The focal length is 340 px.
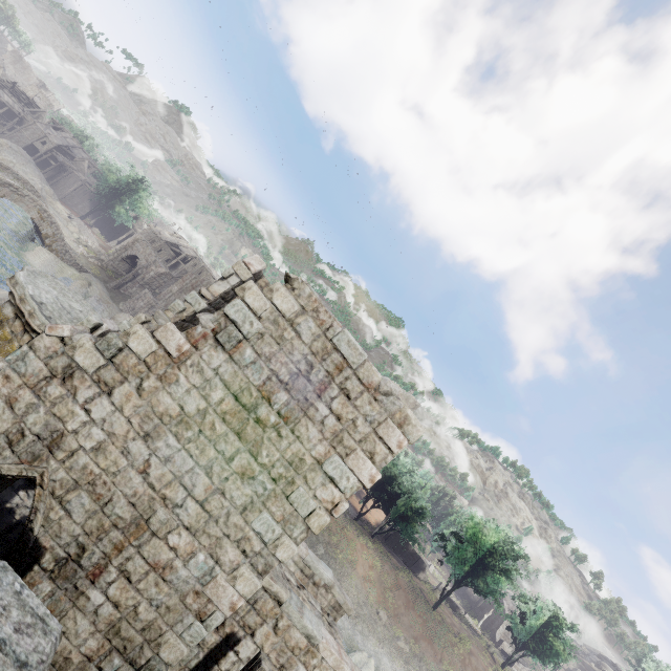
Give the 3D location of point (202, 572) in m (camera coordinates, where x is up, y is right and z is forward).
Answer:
(-4.31, -2.41, 6.09)

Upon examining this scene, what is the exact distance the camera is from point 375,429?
6715 millimetres

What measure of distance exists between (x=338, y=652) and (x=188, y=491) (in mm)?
5398

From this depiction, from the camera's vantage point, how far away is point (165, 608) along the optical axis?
5.96 m

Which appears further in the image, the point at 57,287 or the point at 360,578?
the point at 360,578

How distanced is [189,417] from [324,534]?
112 feet

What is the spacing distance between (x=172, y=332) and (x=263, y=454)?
2824 mm

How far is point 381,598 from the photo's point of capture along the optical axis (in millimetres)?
34625

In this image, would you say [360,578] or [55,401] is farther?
[360,578]

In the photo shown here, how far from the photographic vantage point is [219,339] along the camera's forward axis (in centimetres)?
623

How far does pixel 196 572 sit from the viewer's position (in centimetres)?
607

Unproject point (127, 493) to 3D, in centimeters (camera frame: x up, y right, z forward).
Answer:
(-279, -368, 593)

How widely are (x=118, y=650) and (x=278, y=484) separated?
377cm

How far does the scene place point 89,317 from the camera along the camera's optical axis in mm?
6539

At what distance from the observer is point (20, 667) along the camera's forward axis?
5.79ft

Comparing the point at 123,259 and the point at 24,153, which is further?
the point at 24,153

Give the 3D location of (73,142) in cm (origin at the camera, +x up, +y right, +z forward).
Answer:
(3953, -5346, 6856)

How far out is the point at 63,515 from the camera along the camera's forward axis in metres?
5.75

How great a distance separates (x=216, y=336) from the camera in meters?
6.23

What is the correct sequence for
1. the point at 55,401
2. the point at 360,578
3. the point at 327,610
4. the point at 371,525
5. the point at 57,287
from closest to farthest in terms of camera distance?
the point at 55,401
the point at 57,287
the point at 327,610
the point at 360,578
the point at 371,525

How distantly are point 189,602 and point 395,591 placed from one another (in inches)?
1512

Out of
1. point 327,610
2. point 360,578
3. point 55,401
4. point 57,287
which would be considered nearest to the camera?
point 55,401

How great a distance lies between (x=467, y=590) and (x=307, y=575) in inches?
2973
